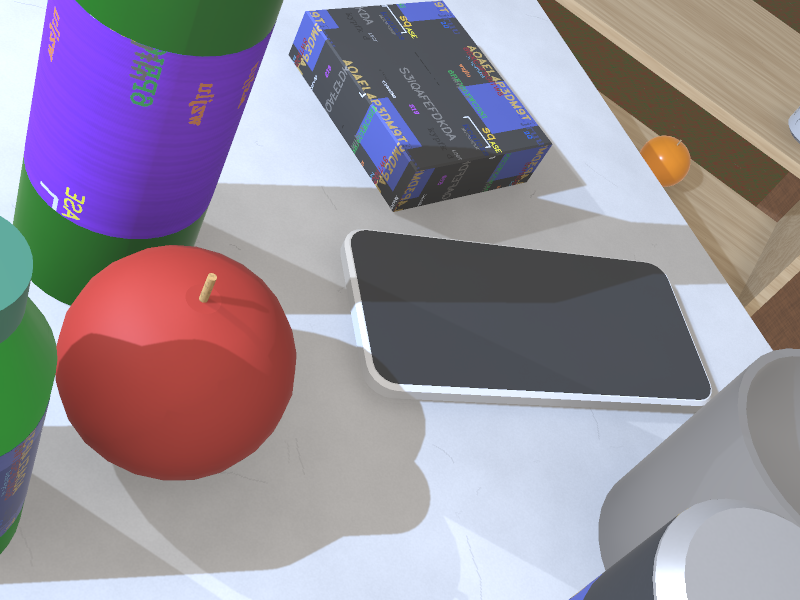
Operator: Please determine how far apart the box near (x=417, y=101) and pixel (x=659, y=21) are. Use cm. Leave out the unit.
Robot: 101.9
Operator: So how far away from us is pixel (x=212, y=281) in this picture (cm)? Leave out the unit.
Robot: 28.0
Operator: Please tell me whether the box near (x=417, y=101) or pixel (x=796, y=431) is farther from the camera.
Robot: box near (x=417, y=101)
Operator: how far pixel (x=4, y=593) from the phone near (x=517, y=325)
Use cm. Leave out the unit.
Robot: 20.9
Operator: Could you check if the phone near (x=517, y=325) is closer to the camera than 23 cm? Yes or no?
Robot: No.
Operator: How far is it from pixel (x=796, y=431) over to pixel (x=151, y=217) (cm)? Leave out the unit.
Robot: 23.3
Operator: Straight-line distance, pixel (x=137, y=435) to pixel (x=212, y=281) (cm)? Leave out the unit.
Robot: 4.6
